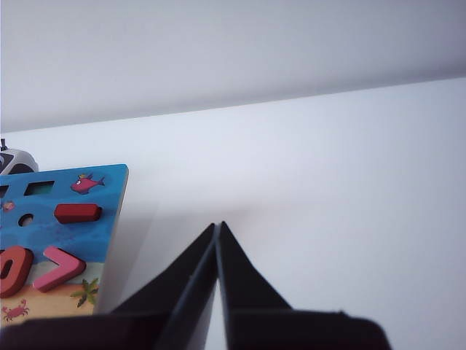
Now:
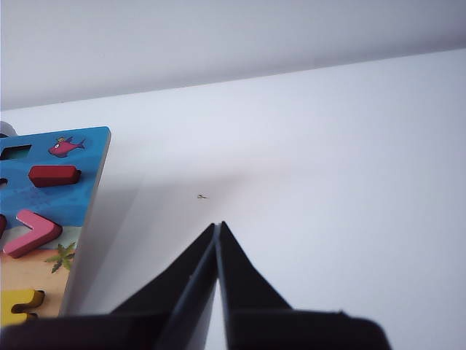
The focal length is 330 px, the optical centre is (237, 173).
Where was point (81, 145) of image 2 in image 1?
[101, 182]
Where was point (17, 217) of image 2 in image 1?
[43, 253]
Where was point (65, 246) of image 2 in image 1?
[89, 282]
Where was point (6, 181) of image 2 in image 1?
[31, 216]
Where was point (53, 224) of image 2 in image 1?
[77, 260]
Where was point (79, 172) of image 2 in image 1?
[100, 209]
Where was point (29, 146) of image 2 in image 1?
[52, 182]
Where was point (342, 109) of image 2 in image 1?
[344, 139]
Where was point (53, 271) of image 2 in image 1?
[79, 306]
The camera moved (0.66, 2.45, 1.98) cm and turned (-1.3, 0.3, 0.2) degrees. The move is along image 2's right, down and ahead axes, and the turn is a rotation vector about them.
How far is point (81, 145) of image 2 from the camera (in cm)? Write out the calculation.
Same point in image 1: (101, 182)
Lens distortion: small
With the camera's turn undone = (101, 182) rotated by (1.3, -0.3, -0.2) degrees = (99, 175)
Disparity in y = 175 - 145 = 30 px
Pixels from centre = 175 - 173 = 2 px
Depth = (focal length * move down - pixels from centre * move ahead) / disparity = (330 * 2.45 - 2 * 1.98) / 30 = (808.5 - 3.96) / 30 = 804.54 / 30 = 26.8 cm
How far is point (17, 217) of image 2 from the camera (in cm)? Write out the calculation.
Same point in image 1: (43, 253)
Lens distortion: small
With the camera's turn undone = (43, 253) rotated by (1.3, -0.3, -0.2) degrees = (42, 246)
Disparity in y = 246 - 217 = 29 px
Pixels from centre = 246 - 173 = 73 px
Depth = (focal length * move down - pixels from centre * move ahead) / disparity = (330 * 2.45 - 73 * 1.98) / 29 = (808.5 - 144.54) / 29 = 663.96 / 29 = 22.9 cm
